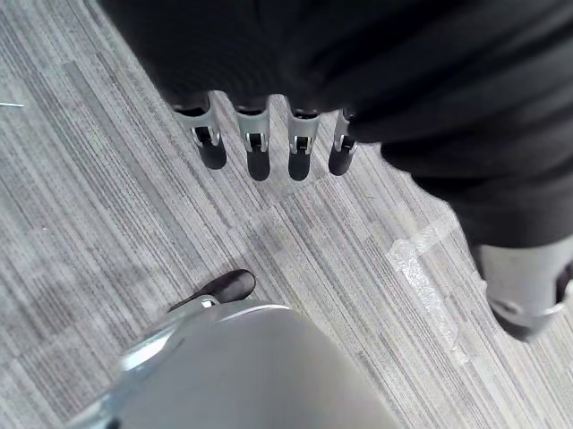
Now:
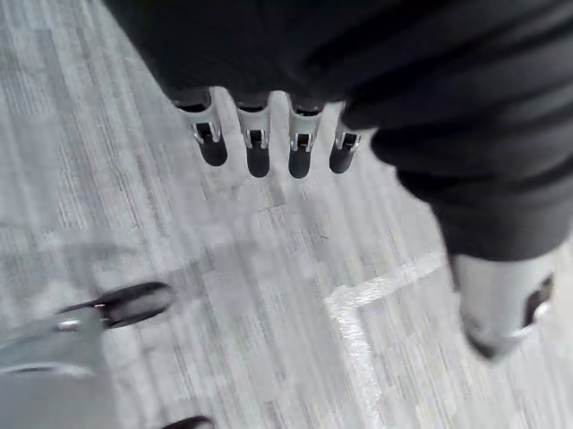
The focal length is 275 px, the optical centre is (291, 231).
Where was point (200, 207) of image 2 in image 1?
[254, 195]
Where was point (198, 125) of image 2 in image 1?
on the gripper
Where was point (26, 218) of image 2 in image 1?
[112, 240]
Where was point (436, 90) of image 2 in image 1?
on the gripper
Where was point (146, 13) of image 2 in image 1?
on the gripper
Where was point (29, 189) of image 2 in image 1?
[106, 214]
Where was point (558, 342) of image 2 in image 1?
out of view
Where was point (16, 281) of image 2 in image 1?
[121, 295]
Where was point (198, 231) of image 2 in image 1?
[258, 217]
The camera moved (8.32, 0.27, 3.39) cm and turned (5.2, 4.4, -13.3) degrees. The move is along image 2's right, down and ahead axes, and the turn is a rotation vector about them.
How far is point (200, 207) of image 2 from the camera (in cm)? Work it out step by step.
Match in image 1: (254, 195)
Lens distortion: small
With the camera's turn undone = (254, 195) rotated by (-5.2, -4.4, 13.3) degrees = (239, 210)
Parallax in x = 239 - 200 = 39 px
Pixels from centre = 239 - 291 = -52 px
Depth = (focal length × move right - pixels from centre × move ahead) / parallax = (275 × 8.32 - (-52) × 3.39) / 39 = (2288 - (-176.28)) / 39 = 2464.28 / 39 = 63.2 cm
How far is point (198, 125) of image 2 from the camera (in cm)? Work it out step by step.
Match in image 1: it moves with the camera, so can't triangulate
Depth ≈ 16.0 cm
